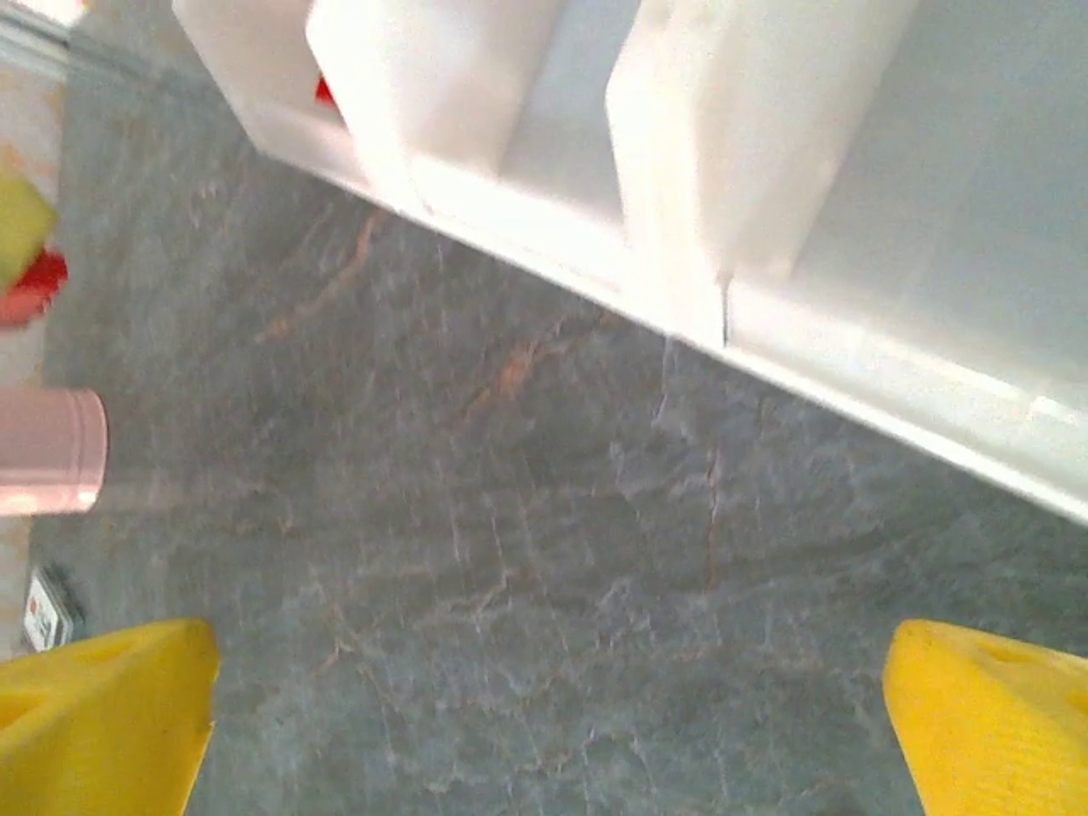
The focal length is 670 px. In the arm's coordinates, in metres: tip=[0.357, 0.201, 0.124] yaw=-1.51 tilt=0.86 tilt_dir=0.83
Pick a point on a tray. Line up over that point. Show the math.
Tray: at (561, 204)
Where the gripper would land: (806, 573)
Gap right in the image ≈ -0.043 m
Gap up in the image ≈ 0.098 m
Image right, in the arm's axes = (cos(yaw), sin(yaw)) = (cos(-1.51), sin(-1.51)) = (0.061, -0.998)
Image up, in the arm's axes = (-sin(yaw), cos(yaw)) = (0.998, 0.061)
Move = gap right × image right + gap up × image up = -0.043 × (0.061, -0.998) + 0.098 × (0.998, 0.061) = (0.095, 0.049) m
Goal = tip + move = (0.357, 0.201) + (0.095, 0.049) = (0.452, 0.250) m
Length of the move = √(0.095² + 0.049²) = 0.107 m
Already lined up (within 0.02 m)? 0.107 ≥ 0.02, so no
